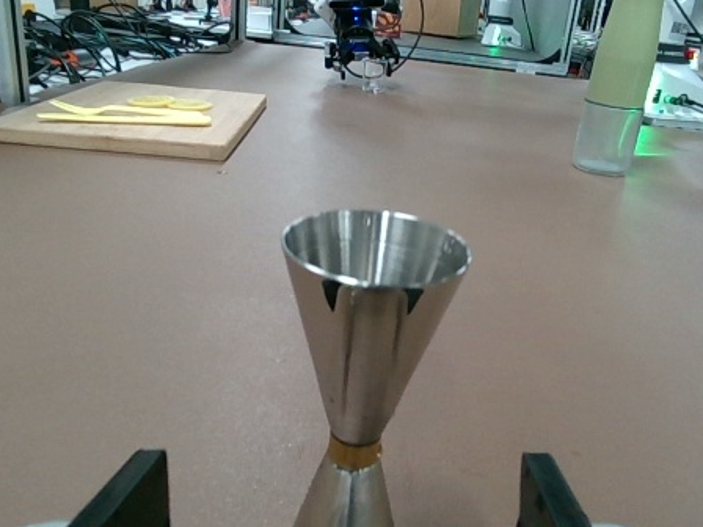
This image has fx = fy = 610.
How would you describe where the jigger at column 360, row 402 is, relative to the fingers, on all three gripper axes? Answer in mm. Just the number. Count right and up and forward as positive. (4, 21, -10)
